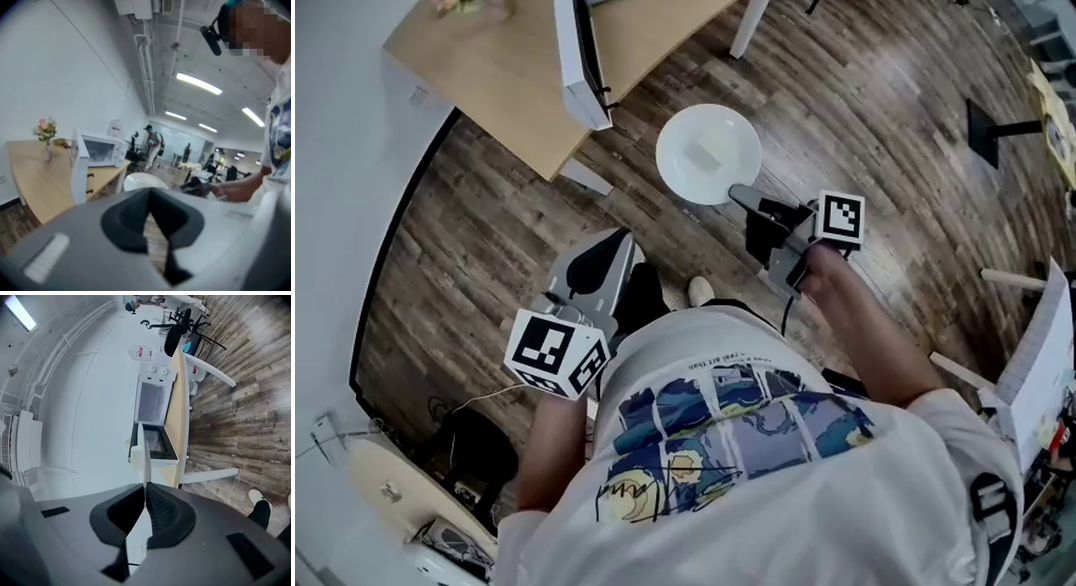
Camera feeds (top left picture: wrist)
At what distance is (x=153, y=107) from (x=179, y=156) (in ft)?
10.882

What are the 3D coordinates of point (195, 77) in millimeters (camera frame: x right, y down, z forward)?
(1122, -1543, 1460)

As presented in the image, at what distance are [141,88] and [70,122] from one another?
3.020 m

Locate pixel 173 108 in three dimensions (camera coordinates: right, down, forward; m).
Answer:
(1.686, -2.303, 4.891)

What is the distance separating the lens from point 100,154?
32.03 inches

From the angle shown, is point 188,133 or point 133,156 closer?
point 133,156

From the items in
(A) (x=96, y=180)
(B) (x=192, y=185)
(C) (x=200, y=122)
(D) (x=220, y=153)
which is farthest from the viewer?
(C) (x=200, y=122)

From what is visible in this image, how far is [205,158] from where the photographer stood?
515.5 cm

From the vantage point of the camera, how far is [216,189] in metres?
0.199

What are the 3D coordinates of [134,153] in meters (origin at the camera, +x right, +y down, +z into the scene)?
(-0.207, 0.154, 1.588)

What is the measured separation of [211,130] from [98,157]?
6.585 metres

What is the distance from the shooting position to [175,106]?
4446 mm

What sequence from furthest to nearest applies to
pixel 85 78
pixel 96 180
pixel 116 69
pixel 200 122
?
1. pixel 200 122
2. pixel 116 69
3. pixel 85 78
4. pixel 96 180

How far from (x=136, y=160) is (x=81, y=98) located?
1.387 metres

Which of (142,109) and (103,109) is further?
(142,109)

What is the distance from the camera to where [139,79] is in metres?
2.551

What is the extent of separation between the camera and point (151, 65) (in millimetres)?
1545

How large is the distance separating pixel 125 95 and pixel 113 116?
28.71 inches

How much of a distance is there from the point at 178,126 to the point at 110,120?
173.75 inches

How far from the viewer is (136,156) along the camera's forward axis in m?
1.614

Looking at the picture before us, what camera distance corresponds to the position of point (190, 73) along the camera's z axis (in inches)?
71.24

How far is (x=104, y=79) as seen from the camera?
1.268 m

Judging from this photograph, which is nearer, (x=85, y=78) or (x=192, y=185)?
(x=192, y=185)
